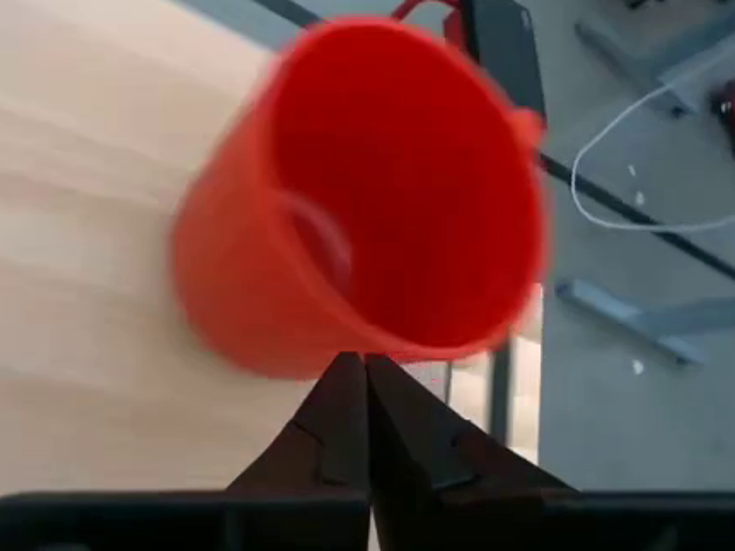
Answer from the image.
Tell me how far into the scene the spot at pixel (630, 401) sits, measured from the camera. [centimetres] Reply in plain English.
The z-distance from the camera to the spot at pixel (630, 401) is 189.1 centimetres.
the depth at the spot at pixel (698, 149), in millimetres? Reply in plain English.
In this image, the depth of the spot at pixel (698, 149) is roughly 2593 millimetres.
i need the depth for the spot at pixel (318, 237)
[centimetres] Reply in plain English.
Along the camera's viewing axis, the spot at pixel (318, 237) is 22.5 centimetres out.
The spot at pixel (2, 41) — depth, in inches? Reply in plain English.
The spot at pixel (2, 41) lies at roughly 6.8 inches from the camera.
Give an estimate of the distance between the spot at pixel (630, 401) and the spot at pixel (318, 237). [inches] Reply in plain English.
The actual distance between the spot at pixel (630, 401) and the spot at pixel (318, 237) is close to 76.1 inches.
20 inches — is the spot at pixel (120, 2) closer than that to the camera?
Yes.
